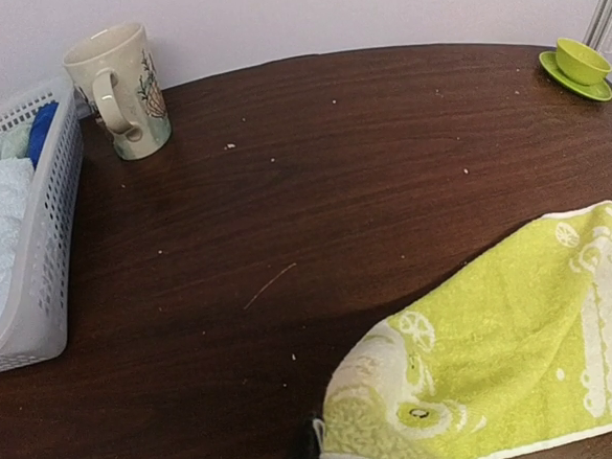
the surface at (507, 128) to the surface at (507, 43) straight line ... 311 mm.
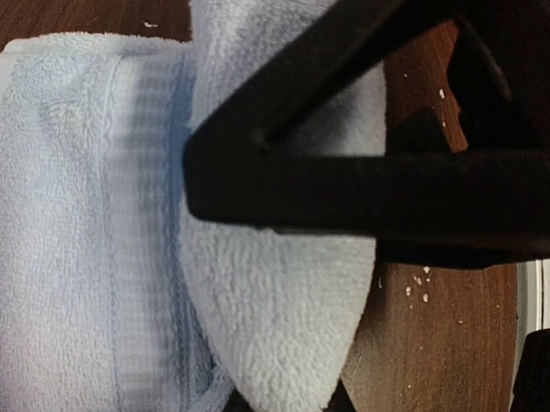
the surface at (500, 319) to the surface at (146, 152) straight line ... 222 mm.
